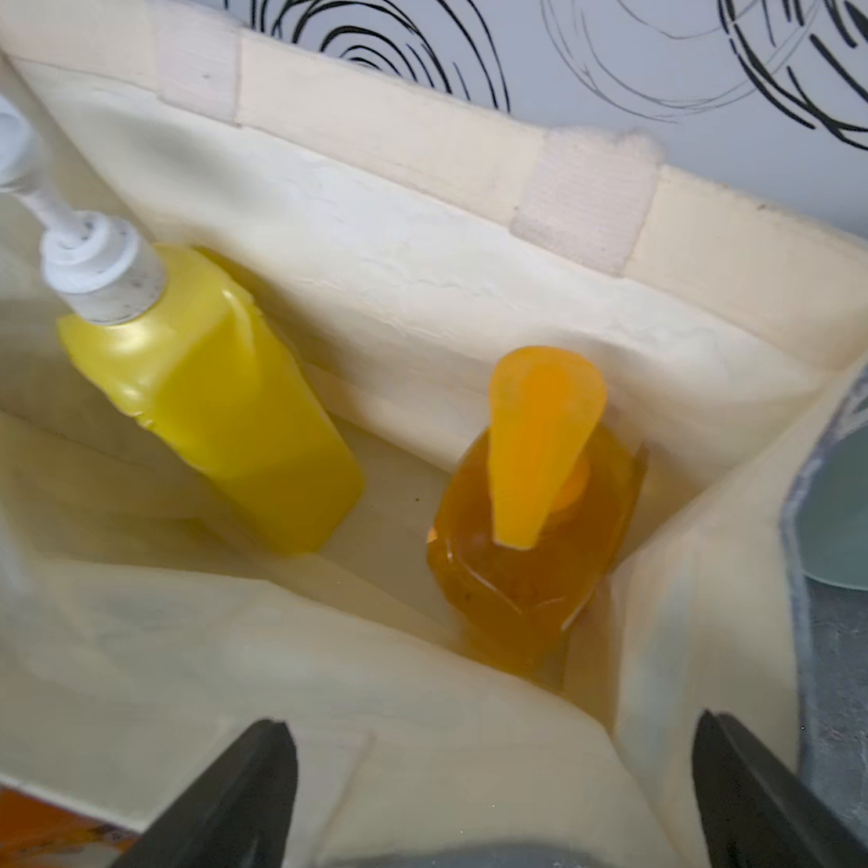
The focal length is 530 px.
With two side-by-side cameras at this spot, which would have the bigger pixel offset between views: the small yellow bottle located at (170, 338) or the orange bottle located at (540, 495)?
the orange bottle
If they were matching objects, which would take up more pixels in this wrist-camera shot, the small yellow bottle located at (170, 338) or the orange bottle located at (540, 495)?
the orange bottle
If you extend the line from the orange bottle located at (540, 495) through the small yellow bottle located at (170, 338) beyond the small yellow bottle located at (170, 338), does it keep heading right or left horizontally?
left
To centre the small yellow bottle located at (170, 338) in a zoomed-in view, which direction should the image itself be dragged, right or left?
right
